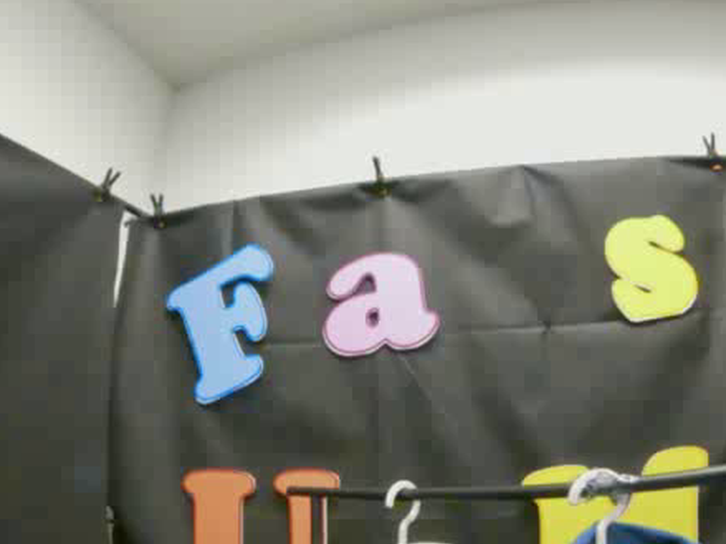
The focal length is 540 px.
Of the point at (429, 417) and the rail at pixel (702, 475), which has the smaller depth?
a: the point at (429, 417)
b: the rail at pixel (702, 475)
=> b
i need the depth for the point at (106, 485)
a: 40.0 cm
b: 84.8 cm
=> b
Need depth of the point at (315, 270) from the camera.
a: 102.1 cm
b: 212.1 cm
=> a
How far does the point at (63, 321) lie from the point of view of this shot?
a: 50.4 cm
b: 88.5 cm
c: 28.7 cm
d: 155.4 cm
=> b
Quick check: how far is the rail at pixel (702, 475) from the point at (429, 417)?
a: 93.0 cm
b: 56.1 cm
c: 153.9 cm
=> b
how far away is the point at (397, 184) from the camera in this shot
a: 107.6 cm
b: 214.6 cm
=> a
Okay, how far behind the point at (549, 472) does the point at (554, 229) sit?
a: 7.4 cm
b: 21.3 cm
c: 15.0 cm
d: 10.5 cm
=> b
